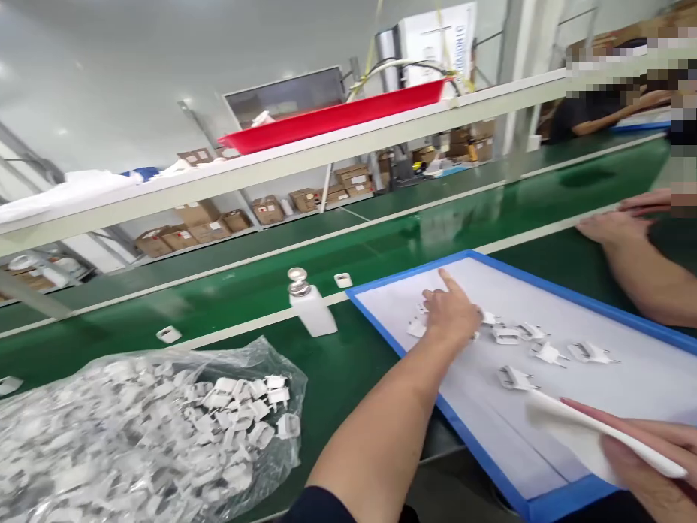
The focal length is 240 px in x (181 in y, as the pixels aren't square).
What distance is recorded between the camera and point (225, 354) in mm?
357

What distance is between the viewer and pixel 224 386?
0.399m

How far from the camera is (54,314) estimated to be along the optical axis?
77.7 centimetres

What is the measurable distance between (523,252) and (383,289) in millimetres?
636

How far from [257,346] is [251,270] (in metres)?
0.558

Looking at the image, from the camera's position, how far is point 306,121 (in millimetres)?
376

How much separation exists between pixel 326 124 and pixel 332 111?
0.091 ft

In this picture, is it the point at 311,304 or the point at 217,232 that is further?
the point at 217,232

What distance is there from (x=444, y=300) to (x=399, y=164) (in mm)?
1434

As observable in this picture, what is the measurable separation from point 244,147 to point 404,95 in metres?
0.302

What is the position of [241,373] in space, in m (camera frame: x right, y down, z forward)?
(-0.206, 0.283, 0.429)

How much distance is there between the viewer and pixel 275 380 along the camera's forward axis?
0.407m

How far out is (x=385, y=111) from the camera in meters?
0.411

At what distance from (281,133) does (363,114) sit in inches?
5.81

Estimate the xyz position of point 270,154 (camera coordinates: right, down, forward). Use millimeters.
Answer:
(-134, -243, 380)

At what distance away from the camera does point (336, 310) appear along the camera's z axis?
0.550 metres

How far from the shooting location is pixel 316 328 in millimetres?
475

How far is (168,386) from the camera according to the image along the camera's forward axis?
39.2 cm

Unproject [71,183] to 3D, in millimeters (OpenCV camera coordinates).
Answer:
(-463, -173, 321)

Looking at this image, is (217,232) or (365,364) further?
(217,232)
